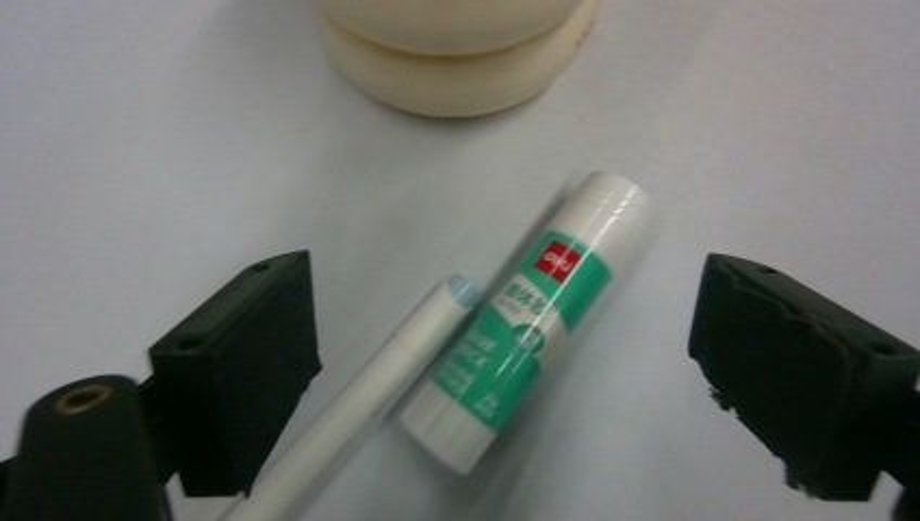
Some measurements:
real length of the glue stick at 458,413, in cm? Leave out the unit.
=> 9.7
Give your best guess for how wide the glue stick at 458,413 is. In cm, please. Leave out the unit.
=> 2.6
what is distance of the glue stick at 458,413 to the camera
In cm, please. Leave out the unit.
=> 12.5
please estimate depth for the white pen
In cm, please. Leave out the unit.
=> 13.7
